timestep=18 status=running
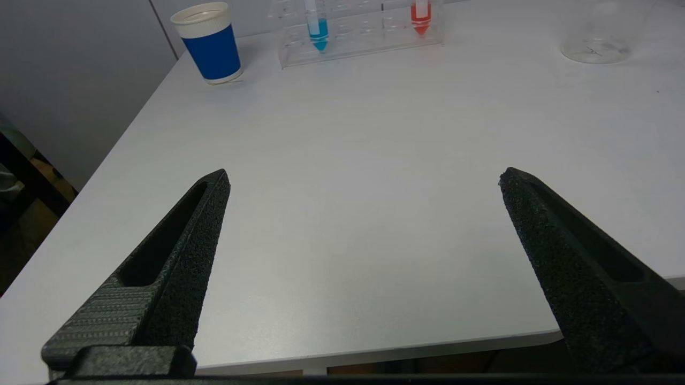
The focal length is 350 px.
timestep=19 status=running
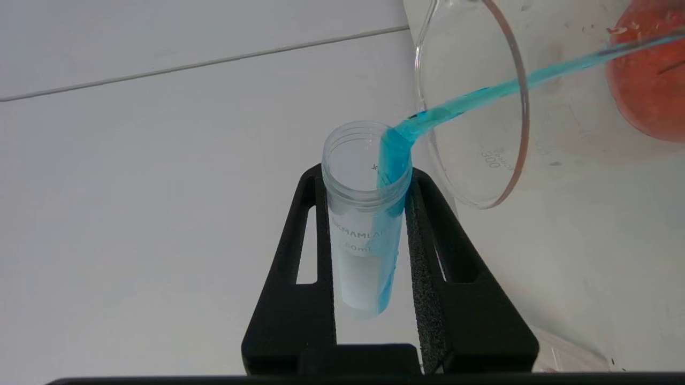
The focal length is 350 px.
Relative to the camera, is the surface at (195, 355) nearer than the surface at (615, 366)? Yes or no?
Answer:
No.
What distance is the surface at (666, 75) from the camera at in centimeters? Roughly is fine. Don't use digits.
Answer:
Sixteen centimetres.
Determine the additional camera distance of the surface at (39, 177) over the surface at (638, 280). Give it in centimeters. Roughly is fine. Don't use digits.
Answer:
Twenty centimetres.
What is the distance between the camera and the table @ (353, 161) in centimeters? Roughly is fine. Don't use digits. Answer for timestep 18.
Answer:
Thirty-three centimetres.
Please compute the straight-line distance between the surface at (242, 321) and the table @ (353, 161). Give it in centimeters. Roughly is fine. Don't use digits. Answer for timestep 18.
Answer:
Seventeen centimetres.
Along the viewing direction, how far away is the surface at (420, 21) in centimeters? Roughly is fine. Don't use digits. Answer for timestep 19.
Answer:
Thirty-nine centimetres.
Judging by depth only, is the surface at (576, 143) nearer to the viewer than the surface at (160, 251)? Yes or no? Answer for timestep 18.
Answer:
No.
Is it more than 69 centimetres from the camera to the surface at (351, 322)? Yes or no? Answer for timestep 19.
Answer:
No.
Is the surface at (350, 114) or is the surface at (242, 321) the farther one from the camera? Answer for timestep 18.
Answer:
The surface at (350, 114).
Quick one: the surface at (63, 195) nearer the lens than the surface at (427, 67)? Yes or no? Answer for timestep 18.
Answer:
No.
